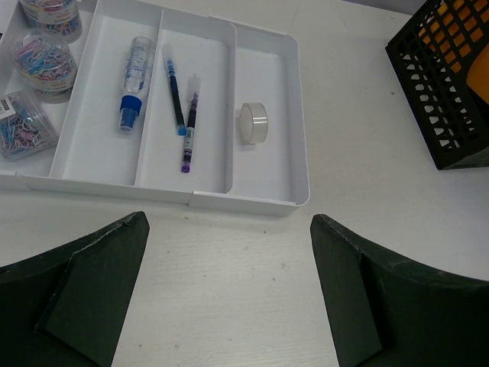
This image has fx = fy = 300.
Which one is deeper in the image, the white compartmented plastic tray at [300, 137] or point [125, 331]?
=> the white compartmented plastic tray at [300, 137]
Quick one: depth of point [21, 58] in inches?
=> around 12.2 inches
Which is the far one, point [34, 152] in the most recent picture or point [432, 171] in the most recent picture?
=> point [432, 171] in the most recent picture
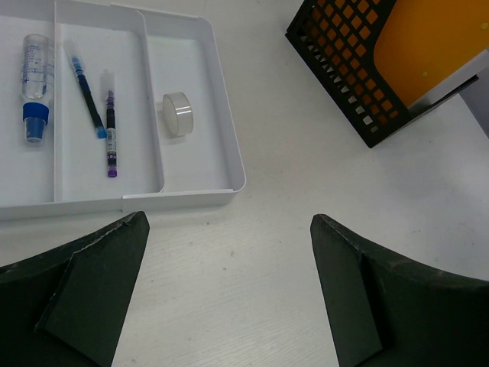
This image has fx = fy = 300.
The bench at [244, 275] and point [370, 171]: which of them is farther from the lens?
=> point [370, 171]
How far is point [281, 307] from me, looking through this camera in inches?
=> around 13.5 inches
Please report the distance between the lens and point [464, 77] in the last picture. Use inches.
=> around 15.2 inches
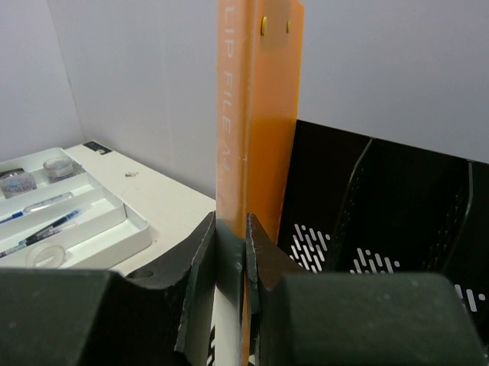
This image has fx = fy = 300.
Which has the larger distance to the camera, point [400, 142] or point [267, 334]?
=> point [400, 142]
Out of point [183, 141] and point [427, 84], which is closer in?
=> point [427, 84]
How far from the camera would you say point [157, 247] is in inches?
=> around 21.0 inches
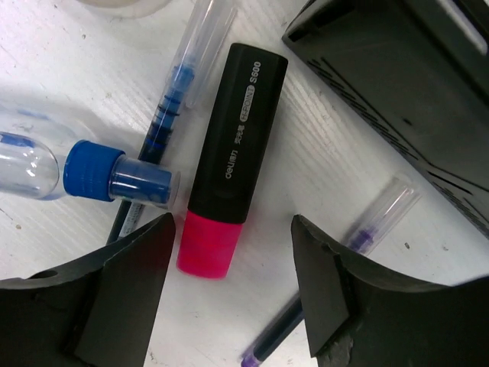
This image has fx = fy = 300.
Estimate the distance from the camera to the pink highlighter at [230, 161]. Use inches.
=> around 4.9 inches
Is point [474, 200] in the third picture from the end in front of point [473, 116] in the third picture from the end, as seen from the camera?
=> yes
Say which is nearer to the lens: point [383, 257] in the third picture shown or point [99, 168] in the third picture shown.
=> point [383, 257] in the third picture shown
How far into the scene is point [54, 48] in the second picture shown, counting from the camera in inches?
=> around 13.7 inches
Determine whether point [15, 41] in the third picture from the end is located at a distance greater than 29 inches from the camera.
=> no
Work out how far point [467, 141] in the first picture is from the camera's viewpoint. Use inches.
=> around 17.3 inches
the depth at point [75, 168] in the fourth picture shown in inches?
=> around 4.3 inches
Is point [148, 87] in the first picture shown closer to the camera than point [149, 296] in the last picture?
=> no
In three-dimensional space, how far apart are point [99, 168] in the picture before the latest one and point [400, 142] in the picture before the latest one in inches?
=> around 27.2 inches
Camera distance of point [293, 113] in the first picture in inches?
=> around 16.4 inches
